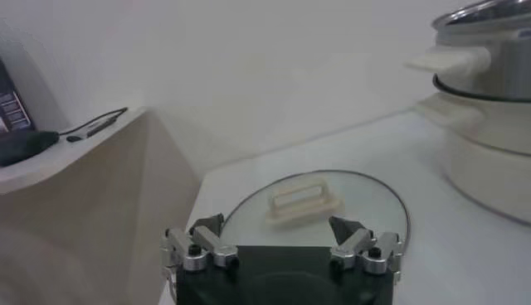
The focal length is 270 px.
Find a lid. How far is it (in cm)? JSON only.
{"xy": [280, 216], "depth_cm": 38.8}
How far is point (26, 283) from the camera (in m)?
0.833
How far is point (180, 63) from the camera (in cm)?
58.7
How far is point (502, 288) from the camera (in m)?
0.249
